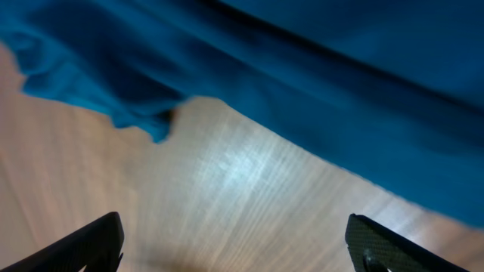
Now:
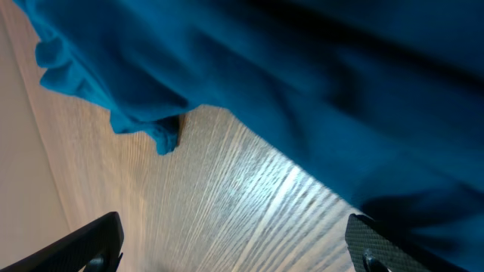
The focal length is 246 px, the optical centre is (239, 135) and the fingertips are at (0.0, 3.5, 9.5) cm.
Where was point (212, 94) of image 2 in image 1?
[205, 88]
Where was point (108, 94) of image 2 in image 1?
[107, 92]
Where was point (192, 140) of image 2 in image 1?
[184, 129]
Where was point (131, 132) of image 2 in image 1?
[130, 126]
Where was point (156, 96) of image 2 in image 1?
[153, 93]
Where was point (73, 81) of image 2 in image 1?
[56, 86]
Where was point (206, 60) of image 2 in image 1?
[198, 61]
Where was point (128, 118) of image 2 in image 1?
[130, 113]
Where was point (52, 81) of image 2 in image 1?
[35, 86]
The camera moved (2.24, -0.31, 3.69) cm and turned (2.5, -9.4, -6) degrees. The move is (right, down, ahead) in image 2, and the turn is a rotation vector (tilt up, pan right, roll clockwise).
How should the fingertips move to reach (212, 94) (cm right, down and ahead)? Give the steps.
Match in image 1: (205, 88)
Lens distortion: small
Without the rotation = (205, 88) rotated by (-2.5, 9.4, 6) degrees = (250, 98)
Parallax in x = 250 - 212 = 38 px
Pixels from centre = 250 - 239 = 11 px
Depth = (focal length × move right - pixels from centre × move ahead) / parallax = (246 × 2.24 - 11 × 3.69) / 38 = (551.04 - 40.59) / 38 = 510.45 / 38 = 13.4 cm
Right of the camera = (x - centre x) × depth / focal length = (212 - 239) × 13.4 / 246 = -1.5 cm
Down from the camera = (y - centre y) × depth / focal length = (94 - 135) × 13.4 / 246 = -2.2 cm
From the fingertips = (right, down, depth) - fingertips = (-1.5, -2.2, 13.4) - (0.0, 3.5, 9.5) = (-1.5, -5.7, 3.9) cm
Would closing now pinch that exact spot? no
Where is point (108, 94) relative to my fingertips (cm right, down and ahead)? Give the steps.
Match in image 1: (107, 92)
Lens distortion: small
Without the rotation = (107, 92) rotated by (-2.5, 9.4, 6) degrees = (160, 95)
Parallax in x = 160 - 108 = 52 px
Pixels from centre = 160 - 239 = -79 px
Depth = (focal length × move right - pixels from centre × move ahead) / parallax = (246 × 2.24 - (-79) × 3.69) / 52 = (551.04 - (-291.51)) / 52 = 842.55 / 52 = 16.2 cm
Right of the camera = (x - centre x) × depth / focal length = (108 - 239) × 16.2 / 246 = -8.6 cm
Down from the camera = (y - centre y) × depth / focal length = (94 - 135) × 16.2 / 246 = -2.7 cm
From the fingertips = (right, down, depth) - fingertips = (-8.6, -2.7, 16.2) - (0.0, 3.5, 9.5) = (-8.6, -6.2, 6.7) cm
Would closing now pinch that exact spot? no
